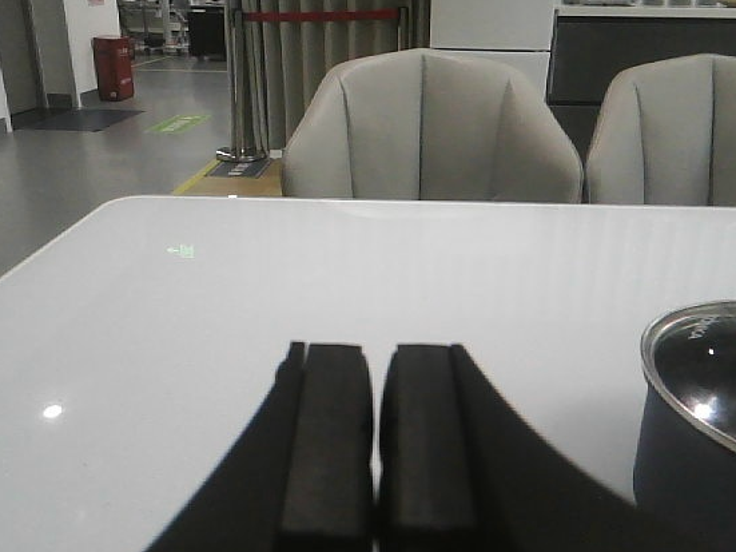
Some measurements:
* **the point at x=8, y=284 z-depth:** 590 millimetres
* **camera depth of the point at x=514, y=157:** 1073 millimetres
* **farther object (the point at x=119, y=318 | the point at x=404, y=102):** The point at x=404, y=102
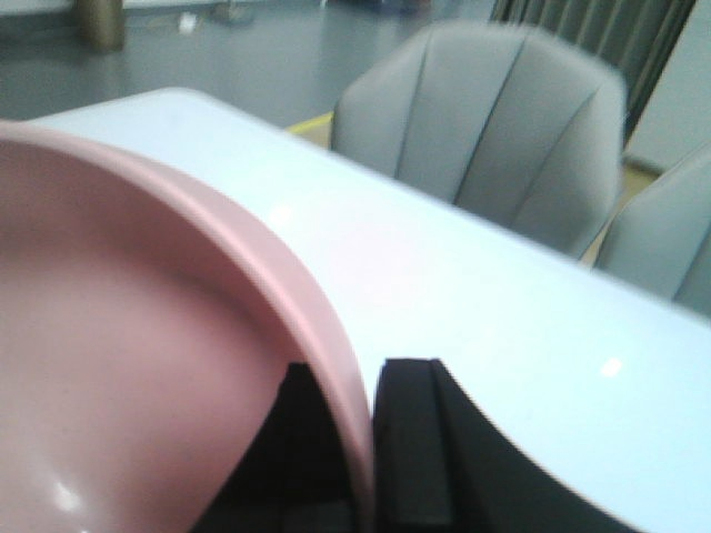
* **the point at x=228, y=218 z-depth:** 94 millimetres
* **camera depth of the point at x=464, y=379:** 475 millimetres
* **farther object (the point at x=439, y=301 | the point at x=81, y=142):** The point at x=439, y=301
